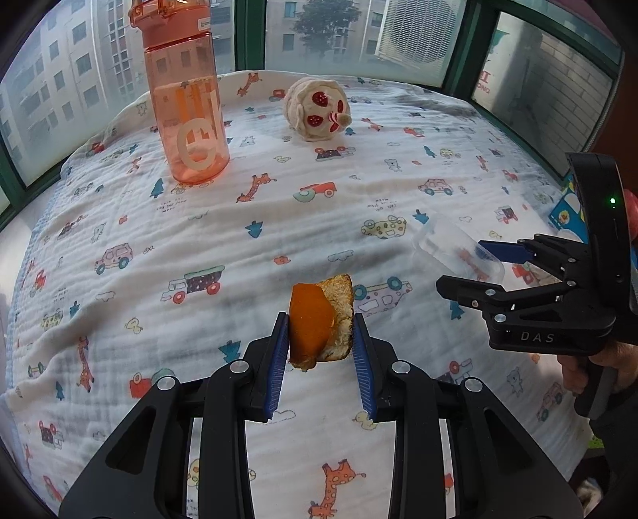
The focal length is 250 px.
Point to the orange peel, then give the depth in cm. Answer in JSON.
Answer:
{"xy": [319, 323], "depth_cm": 11.0}

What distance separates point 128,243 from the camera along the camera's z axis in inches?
7.41

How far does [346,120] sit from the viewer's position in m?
0.261

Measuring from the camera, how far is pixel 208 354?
14.8 cm

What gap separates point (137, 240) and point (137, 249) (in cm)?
1.1

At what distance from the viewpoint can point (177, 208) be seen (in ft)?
0.715

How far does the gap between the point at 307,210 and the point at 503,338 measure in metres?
0.190

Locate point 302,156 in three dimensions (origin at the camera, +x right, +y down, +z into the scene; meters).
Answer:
(-0.022, -0.123, 0.280)

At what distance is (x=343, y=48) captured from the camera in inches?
15.44

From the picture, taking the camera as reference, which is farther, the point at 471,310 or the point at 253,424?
the point at 471,310

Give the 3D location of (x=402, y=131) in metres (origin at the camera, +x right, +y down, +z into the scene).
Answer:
(0.136, -0.211, 0.356)

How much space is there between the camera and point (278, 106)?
365mm

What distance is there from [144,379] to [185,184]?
20.5cm

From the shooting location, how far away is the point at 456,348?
164mm

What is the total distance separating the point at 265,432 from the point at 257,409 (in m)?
0.092

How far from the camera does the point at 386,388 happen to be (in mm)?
70

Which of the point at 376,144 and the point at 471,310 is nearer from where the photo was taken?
the point at 471,310

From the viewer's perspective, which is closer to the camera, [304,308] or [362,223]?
[304,308]
